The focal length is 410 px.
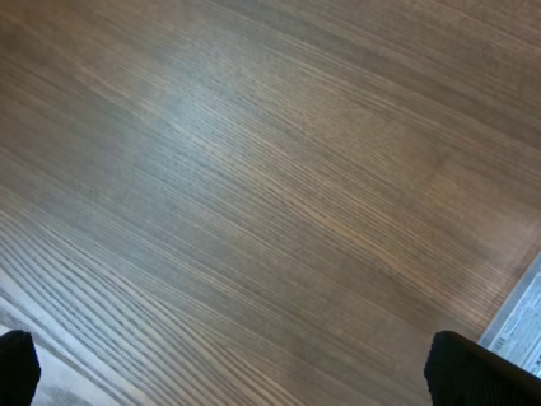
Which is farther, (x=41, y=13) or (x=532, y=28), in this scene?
(x=41, y=13)

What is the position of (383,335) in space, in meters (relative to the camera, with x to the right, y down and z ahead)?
(0.087, 0.103, 0.327)

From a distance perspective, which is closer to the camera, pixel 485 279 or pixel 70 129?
pixel 485 279

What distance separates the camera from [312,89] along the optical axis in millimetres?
335

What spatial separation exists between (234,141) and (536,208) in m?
0.23

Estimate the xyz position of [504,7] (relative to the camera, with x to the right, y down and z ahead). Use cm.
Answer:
(17.8, -15.0, 33.0)

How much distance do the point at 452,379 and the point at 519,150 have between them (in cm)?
29.1

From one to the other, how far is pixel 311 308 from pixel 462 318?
114 millimetres

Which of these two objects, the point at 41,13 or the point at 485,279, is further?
the point at 41,13

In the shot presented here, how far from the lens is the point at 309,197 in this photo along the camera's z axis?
0.33 meters

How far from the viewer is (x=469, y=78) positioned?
0.33 metres

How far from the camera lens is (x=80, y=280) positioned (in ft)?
1.12

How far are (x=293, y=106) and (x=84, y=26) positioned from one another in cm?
19.6

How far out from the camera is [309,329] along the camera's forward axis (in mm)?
330

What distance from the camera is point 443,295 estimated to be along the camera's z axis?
12.82 inches

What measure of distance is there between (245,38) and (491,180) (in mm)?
223

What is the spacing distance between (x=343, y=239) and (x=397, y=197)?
53 millimetres

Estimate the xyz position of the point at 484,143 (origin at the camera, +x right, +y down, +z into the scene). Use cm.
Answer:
(16.2, -4.5, 32.8)

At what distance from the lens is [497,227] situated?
12.80 inches

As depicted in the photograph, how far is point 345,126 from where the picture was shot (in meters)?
0.33

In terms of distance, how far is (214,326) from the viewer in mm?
334
